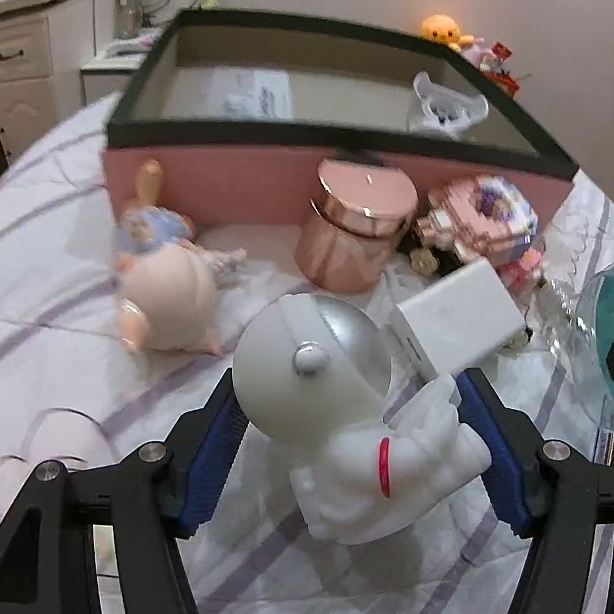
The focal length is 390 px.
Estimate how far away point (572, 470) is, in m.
0.065
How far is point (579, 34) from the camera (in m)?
1.120
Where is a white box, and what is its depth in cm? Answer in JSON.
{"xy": [454, 320], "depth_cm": 15.7}
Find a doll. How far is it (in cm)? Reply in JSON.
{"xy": [165, 283], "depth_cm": 12.4}
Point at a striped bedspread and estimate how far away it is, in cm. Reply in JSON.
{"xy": [46, 339], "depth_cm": 12.3}
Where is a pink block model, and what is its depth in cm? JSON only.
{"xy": [485, 226], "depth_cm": 17.9}
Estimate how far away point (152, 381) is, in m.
0.129
